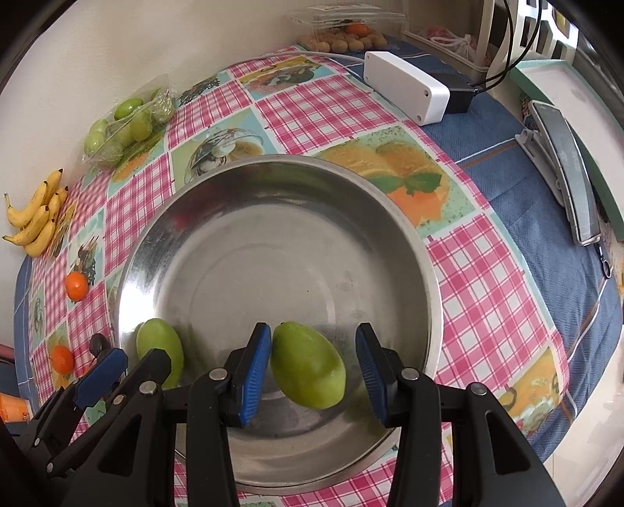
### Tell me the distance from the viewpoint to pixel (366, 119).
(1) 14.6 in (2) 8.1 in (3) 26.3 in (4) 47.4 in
(2)

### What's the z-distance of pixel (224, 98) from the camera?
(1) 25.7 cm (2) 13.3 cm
(1)

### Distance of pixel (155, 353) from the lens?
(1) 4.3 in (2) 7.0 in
(1)

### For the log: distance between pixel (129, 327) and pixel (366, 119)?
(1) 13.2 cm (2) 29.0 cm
(2)

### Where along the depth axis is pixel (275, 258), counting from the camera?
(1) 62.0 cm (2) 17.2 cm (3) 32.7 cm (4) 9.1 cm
(2)

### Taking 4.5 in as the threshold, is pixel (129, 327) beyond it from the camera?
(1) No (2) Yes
(2)

